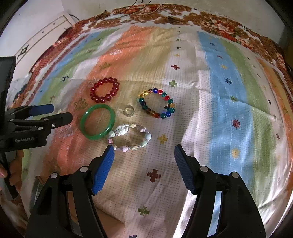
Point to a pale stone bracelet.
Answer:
(130, 136)

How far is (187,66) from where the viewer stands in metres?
0.24

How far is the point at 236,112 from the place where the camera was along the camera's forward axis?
0.584 ft

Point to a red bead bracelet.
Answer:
(105,90)

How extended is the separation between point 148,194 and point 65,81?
36.8cm

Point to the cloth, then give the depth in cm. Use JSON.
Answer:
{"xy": [229, 102], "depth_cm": 18.8}

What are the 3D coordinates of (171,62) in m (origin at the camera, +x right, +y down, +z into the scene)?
(0.064, -0.144, 0.251)

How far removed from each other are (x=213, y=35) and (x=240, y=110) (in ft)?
1.41

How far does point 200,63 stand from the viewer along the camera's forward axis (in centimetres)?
23.9

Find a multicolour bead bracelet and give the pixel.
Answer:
(157, 103)

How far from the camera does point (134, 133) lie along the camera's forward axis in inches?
7.22

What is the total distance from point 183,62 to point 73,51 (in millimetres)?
507

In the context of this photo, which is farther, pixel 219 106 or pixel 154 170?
pixel 219 106

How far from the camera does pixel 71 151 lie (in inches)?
6.88

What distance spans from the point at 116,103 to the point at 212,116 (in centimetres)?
18.5

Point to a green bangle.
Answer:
[98, 121]

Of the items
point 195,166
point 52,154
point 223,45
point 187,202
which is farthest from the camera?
point 223,45

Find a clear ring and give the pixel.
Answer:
(128, 110)

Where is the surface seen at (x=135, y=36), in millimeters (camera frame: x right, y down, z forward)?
(-40, -321, 346)

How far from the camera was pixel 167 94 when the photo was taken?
0.21 meters

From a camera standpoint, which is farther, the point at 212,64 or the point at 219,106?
the point at 212,64

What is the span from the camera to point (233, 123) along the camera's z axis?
0.556 ft

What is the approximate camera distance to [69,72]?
292 millimetres
